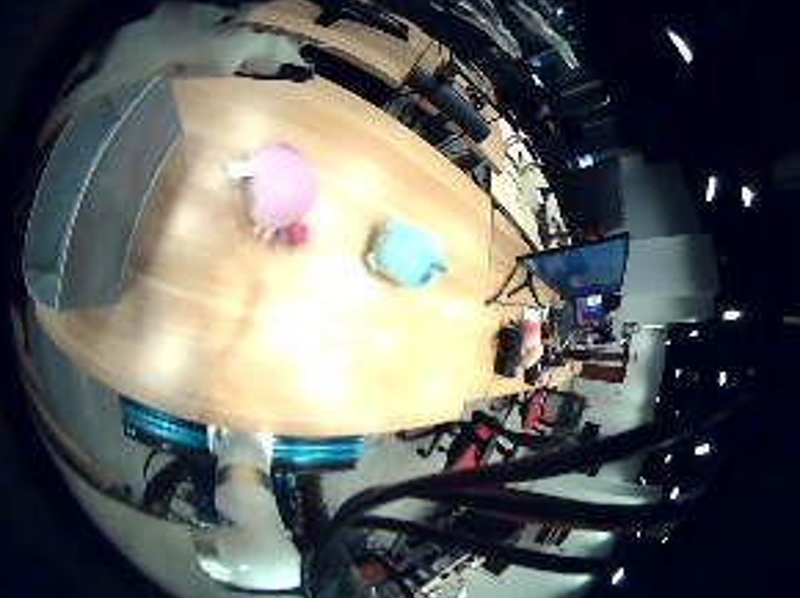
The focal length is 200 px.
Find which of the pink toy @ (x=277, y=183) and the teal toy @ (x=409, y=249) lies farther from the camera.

the teal toy

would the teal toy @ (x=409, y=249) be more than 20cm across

no

